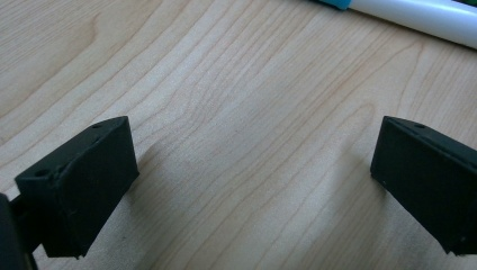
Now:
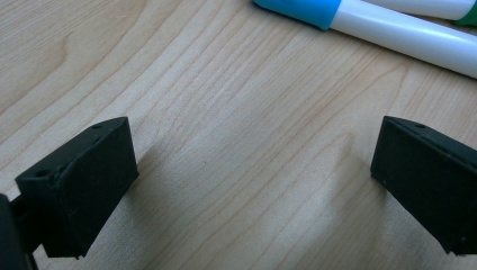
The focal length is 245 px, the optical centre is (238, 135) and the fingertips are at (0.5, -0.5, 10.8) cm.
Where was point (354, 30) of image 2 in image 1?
[372, 8]
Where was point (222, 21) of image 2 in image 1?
[244, 2]
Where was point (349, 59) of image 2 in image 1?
[367, 36]
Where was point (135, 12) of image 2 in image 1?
out of view
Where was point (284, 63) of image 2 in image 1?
[305, 41]
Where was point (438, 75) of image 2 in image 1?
[452, 51]
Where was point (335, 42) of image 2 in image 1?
[353, 21]
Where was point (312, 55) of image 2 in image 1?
[332, 33]
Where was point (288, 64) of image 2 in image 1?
[309, 42]
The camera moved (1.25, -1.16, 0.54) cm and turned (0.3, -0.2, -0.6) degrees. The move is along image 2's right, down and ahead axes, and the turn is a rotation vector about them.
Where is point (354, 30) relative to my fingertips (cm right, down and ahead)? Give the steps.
Same point in image 1: (372, 8)
Lens distortion: small
With the camera's turn undone = (372, 8) rotated by (-0.3, 0.2, 0.6) degrees = (374, 11)
Shift in x = 374 - 354 = 20 px
Pixels from centre = 374 - 238 = 136 px
Depth = (focal length * move right - pixels from centre * move ahead) / shift = (245 * 1.25 - 136 * 0.54) / 20 = (306.25 - 73.44) / 20 = 232.81 / 20 = 11.6 cm
Right of the camera = (x - centre x) * depth / focal length = (354 - 238) * 11.6 / 245 = 5.5 cm
Down from the camera = (y - centre y) * depth / focal length = (30 - 135) * 11.6 / 245 = -5.0 cm
From the fingertips = (right, down, depth) - fingertips = (5.5, -5.0, 11.6) - (0.5, -0.5, 10.8) = (5.0, -4.5, 0.8) cm
Would the fingertips close on that exact spot? no
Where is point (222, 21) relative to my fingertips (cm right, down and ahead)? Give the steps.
Same point in image 1: (244, 2)
Lens distortion: small
With the camera's turn undone = (244, 2) rotated by (-0.3, 0.2, 0.6) degrees = (246, 4)
Shift in x = 246 - 222 = 24 px
Pixels from centre = 246 - 238 = 8 px
Depth = (focal length * move right - pixels from centre * move ahead) / shift = (245 * 1.25 - 8 * 0.54) / 24 = (306.25 - 4.32) / 24 = 301.93 / 24 = 12.6 cm
Right of the camera = (x - centre x) * depth / focal length = (222 - 238) * 12.6 / 245 = -0.8 cm
Down from the camera = (y - centre y) * depth / focal length = (21 - 135) * 12.6 / 245 = -5.9 cm
From the fingertips = (right, down, depth) - fingertips = (-0.8, -5.9, 12.6) - (0.5, -0.5, 10.8) = (-1.3, -5.4, 1.8) cm
Would the fingertips close on that exact spot? no
